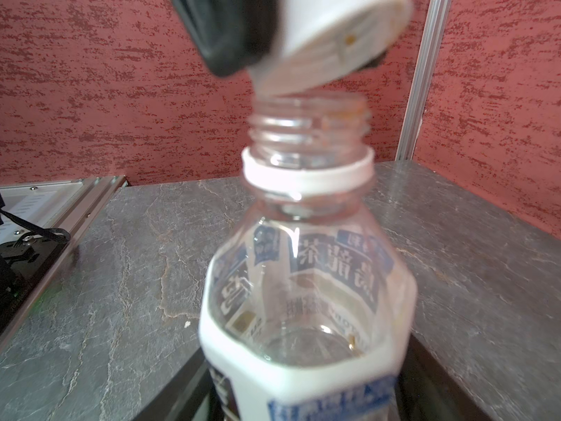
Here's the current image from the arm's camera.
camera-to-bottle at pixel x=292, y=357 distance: 6 cm
